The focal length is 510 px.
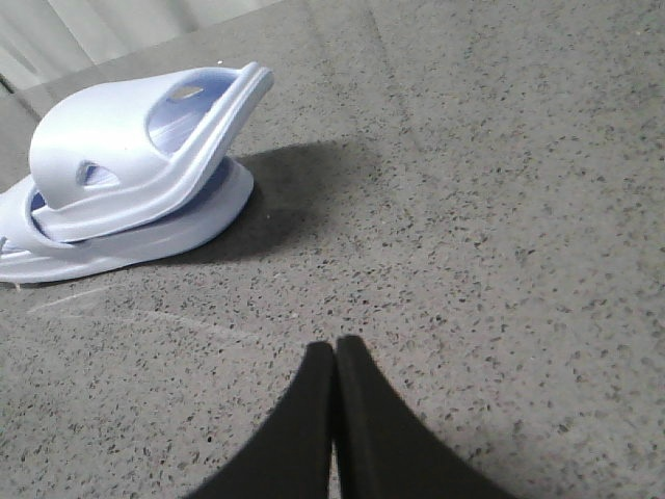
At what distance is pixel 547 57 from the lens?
0.30 metres

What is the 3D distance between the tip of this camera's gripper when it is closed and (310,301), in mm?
125

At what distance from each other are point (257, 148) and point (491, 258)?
213 millimetres

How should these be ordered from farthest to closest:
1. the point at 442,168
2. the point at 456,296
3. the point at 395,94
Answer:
the point at 395,94, the point at 442,168, the point at 456,296

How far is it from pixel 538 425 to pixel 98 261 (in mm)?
275

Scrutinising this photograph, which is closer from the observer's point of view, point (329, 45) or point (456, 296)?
point (456, 296)

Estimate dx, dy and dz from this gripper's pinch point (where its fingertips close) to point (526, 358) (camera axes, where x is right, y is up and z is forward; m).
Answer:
(0.066, -0.010, 0.062)

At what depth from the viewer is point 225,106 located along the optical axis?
219 mm

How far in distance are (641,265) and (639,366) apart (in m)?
0.04

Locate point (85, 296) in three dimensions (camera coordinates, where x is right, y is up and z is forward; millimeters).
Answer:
(-160, -37, 328)

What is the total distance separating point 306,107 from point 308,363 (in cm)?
31.1

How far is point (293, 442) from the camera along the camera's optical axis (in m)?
0.07

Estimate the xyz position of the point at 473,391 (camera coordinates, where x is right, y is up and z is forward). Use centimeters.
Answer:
(4.8, -5.3, 17.8)

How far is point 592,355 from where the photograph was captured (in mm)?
170

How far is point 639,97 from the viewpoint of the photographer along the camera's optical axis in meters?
0.24

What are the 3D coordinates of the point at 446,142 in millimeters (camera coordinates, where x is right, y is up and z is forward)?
(61, 53, 283)

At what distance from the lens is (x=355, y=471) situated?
6.9 cm

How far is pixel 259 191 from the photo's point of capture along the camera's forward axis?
0.33 metres

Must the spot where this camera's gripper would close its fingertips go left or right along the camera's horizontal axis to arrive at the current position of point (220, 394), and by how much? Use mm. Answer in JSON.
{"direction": "left", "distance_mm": 52}

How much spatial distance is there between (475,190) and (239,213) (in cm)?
14.8

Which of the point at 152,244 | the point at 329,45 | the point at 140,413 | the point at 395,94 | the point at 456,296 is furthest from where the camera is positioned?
the point at 329,45

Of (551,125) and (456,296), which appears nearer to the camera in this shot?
(456,296)

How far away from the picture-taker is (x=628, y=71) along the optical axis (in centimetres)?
26.2

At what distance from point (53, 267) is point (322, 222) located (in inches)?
7.46

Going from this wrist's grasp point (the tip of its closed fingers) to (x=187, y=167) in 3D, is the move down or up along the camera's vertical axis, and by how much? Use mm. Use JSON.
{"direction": "up", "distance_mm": 63}

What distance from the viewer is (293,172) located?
32.9cm
